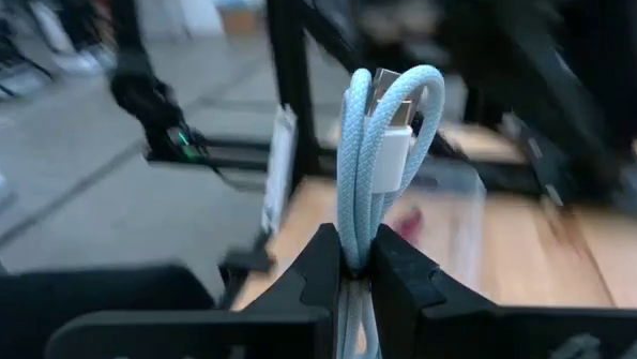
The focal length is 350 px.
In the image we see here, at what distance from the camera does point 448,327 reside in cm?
5.3

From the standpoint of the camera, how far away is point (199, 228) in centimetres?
167.4

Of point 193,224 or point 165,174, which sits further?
point 165,174

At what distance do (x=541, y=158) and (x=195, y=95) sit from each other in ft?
9.84

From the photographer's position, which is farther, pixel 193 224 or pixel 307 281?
pixel 193 224

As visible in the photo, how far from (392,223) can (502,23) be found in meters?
0.28

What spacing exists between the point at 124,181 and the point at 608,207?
2281mm

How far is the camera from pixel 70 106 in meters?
3.28

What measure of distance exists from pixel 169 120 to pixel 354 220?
519 mm

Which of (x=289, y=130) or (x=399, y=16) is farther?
(x=289, y=130)

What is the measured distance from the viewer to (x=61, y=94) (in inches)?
141.81

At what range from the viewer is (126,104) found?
506 millimetres

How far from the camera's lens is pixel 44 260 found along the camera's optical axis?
1600 mm

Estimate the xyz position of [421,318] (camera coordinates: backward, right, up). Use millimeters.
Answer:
(-62, 18, -25)

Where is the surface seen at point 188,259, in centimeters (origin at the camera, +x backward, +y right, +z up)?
(-151.4, -56.3, -34.9)

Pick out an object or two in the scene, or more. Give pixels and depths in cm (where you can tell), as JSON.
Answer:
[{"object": "bend", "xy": [359, 235], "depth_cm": 8.9}, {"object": "light blue USB-C cable", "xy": [383, 144]}]

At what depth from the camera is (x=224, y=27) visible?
4.27m

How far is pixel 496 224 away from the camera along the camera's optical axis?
39.3 centimetres
